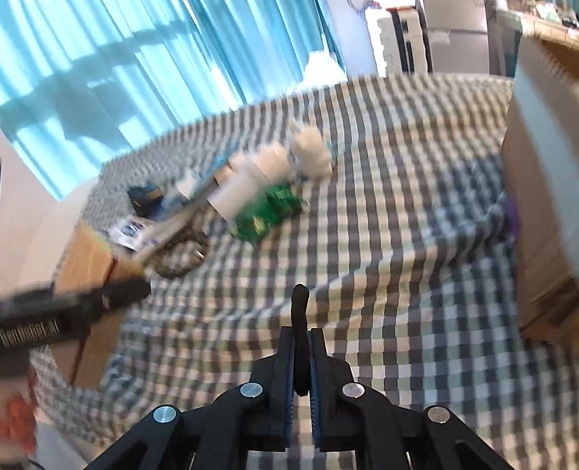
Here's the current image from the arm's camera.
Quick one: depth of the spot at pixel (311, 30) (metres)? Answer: From where the picture was taken, the spot at pixel (311, 30) is about 1.574 metres away.
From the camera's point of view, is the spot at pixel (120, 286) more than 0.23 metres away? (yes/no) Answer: No.
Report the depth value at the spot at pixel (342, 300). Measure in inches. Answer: The camera sees the spot at pixel (342, 300) at a depth of 8.0 inches.
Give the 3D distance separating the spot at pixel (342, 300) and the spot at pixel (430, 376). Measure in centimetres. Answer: The straight-line distance between the spot at pixel (342, 300) and the spot at pixel (430, 376) is 8.7 centimetres.
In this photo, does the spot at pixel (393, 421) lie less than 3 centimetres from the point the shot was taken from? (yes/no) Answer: No.
